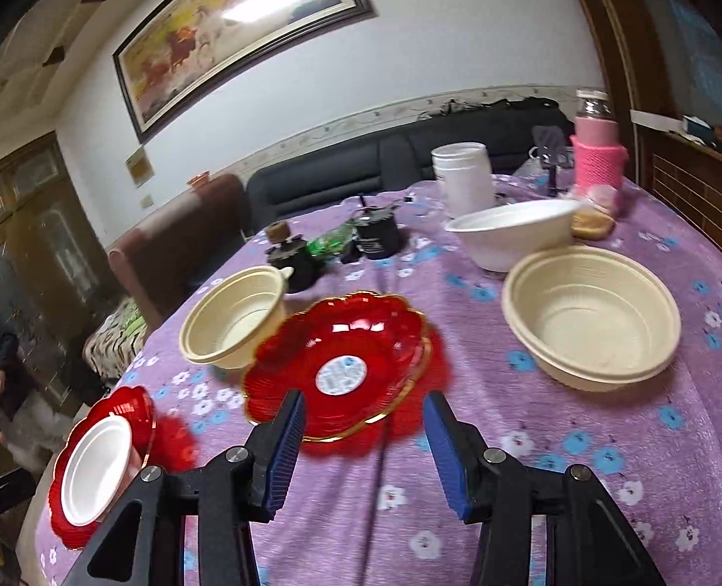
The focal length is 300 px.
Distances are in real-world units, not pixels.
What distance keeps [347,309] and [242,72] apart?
1.906 meters

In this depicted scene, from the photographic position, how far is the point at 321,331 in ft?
0.969

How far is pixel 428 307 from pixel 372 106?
155.4 cm

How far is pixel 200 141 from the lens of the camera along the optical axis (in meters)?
1.703

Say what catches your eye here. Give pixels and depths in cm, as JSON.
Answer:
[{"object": "small red plate", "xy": [343, 367], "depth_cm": 25.8}, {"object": "black pot", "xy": [378, 234], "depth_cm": 39.5}, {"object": "purple flowered tablecloth", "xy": [540, 425], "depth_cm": 15.6}, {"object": "pink-sleeved bottle", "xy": [597, 162], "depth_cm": 28.8}, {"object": "white jar", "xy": [464, 179], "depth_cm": 39.2}, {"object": "cream bowl", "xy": [235, 322], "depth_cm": 37.2}]

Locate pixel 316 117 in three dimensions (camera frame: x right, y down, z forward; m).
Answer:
(-0.254, -1.017, 1.529)

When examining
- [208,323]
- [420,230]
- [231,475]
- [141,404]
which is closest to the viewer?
[231,475]

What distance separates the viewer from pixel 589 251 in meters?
0.211

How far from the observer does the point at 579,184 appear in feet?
1.090

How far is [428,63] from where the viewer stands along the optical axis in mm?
1229

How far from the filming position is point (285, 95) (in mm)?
1469

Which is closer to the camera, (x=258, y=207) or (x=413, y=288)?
(x=413, y=288)

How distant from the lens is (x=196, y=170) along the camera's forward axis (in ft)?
6.036

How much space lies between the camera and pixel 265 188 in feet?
5.183

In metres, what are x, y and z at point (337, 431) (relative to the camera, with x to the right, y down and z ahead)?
(-0.016, 0.090, 0.183)

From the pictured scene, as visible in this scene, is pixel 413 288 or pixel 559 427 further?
pixel 413 288

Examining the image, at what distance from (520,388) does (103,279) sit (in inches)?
144.32

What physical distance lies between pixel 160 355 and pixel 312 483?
33.4 cm
